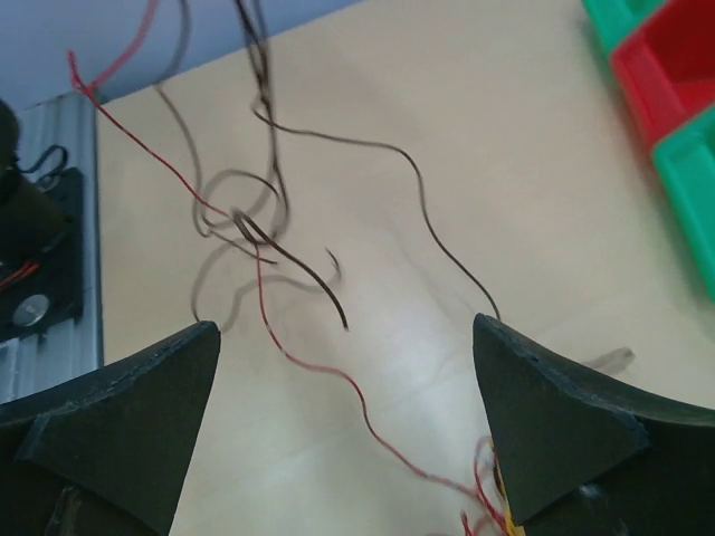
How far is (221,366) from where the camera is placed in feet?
0.984

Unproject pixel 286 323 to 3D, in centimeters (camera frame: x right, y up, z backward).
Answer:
(-5.1, -3.6, -30.9)

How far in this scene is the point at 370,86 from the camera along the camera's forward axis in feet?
1.496

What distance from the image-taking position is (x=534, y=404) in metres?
0.097

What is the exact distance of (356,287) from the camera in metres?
0.315

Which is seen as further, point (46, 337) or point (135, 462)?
point (46, 337)

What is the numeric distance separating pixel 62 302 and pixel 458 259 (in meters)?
0.312

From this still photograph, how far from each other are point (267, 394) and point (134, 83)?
1.747 feet

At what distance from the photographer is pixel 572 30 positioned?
441mm

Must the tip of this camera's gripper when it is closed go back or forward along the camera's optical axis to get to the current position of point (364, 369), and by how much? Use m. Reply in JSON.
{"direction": "forward", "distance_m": 0.129}

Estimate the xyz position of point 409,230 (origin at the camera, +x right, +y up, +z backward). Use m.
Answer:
(0.038, 0.031, -0.335)

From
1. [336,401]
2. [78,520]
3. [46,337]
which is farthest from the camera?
[46,337]

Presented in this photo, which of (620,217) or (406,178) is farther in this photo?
(406,178)

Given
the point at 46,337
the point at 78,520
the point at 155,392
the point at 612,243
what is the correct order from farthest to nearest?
the point at 46,337
the point at 612,243
the point at 155,392
the point at 78,520

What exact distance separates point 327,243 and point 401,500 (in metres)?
0.187

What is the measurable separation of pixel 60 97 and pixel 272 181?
39.6cm

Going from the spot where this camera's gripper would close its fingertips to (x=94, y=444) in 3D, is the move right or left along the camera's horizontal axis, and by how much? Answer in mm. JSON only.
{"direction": "left", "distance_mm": 43}

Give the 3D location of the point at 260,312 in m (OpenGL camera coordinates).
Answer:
(-0.071, -0.030, -0.319)

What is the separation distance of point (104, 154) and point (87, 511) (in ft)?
1.640

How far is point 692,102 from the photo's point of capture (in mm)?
346

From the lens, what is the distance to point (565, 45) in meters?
0.430

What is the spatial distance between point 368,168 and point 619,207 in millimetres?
197

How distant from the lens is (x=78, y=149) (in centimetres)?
49.9

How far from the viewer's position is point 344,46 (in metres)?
0.515

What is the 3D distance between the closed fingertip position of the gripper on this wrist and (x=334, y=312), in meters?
0.158

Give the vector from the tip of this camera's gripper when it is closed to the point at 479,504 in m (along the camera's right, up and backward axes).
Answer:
(0.066, -0.099, -0.073)

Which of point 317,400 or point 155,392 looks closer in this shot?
point 155,392
